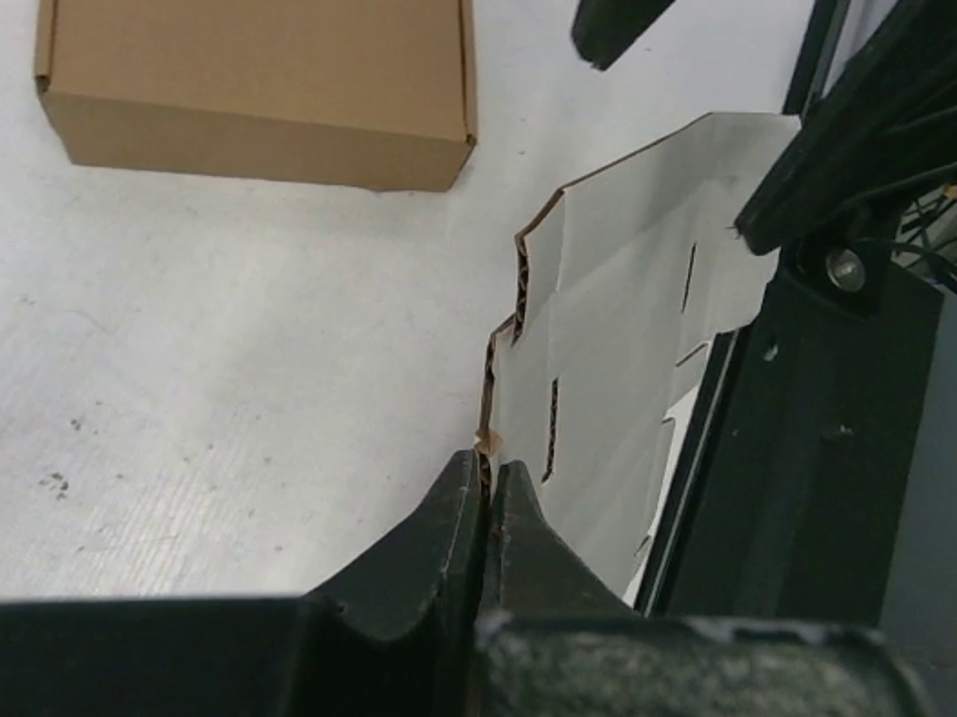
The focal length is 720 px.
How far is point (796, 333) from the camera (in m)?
0.442
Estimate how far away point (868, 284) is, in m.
0.462
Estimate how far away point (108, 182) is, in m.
0.327
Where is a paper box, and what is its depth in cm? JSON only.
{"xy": [636, 267], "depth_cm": 20.5}
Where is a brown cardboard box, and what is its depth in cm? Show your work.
Pixel: (302, 66)
Edge pixels: (38, 43), (474, 80)
Span in the image = sqrt((474 - 38)^2 + (80 - 43)^2) = 438 px
Physical span: about 18.2 cm
Distance = focal length * physical span / span in the image = 720 * 18.2 / 438 = 29.9 cm
